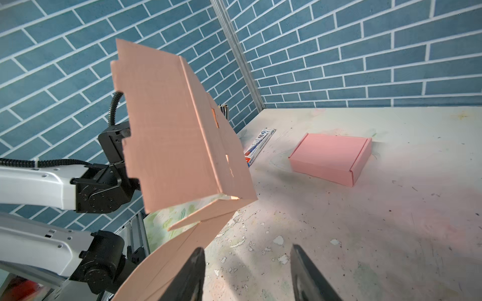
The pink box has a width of 11 cm.
